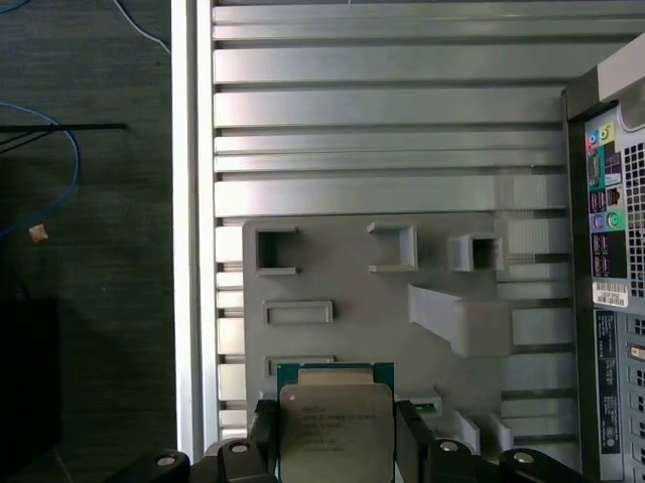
Query: How far away does pixel 171,184 sit from the point where this was shot? A rough figure will do. Say it as you would aloud.
Result: One hundred nineteen centimetres
Query: How far away from the viewer does the cpu at 335,428 sit? A rough figure will do. Say it as you would aloud.
Result: Fourteen centimetres
Query: What's the spatial distance between the cpu at 335,428 and the grey fixture plate at 353,253? A rough figure will do. Say it as you would aloud.
Result: Twenty-one centimetres
Query: Who's farther from the camera here, pixel 161,65 or the grey fixture plate at 353,253?
Result: Pixel 161,65
